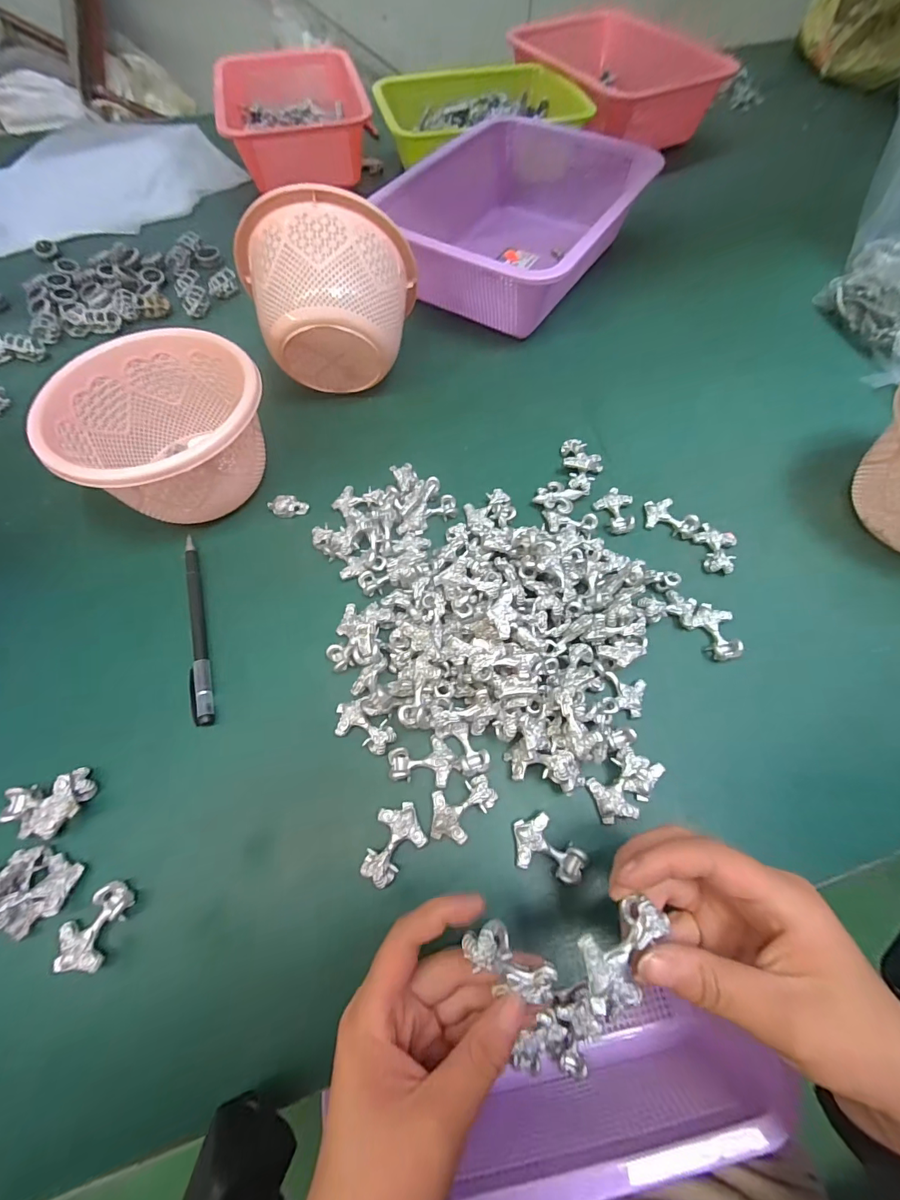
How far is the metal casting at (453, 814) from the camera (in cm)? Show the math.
Edges: (465, 779), (465, 842)
Real span across the line of sight: about 3.7 cm
Span in pixels = 842 - 779 = 63 px
Focal length: about 440 px
Distance from the camera = focal length * real span / span in pixels = 440 * 3.7 / 63 = 25.8 cm
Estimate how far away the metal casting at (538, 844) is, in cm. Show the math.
Edges: (515, 859), (589, 859)
Real span across the line of sight: about 4.1 cm
Span in pixels = 589 - 515 = 74 px
Distance from the camera = focal length * real span / span in pixels = 440 * 4.1 / 74 = 24.4 cm
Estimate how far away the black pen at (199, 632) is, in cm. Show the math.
Edges: (187, 535), (204, 727)
Real span across the line of sight: about 13.8 cm
Span in pixels = sqrt((204 - 187)^2 + (727 - 535)^2) = 193 px
Distance from the camera = focal length * real span / span in pixels = 440 * 13.8 / 193 = 31.5 cm
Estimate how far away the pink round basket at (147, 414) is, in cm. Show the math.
Edges: (26, 426), (262, 426)
Real span across the line of sight: about 18.4 cm
Span in pixels = 262 - 26 = 236 px
Distance from the camera = focal length * real span / span in pixels = 440 * 18.4 / 236 = 34.3 cm
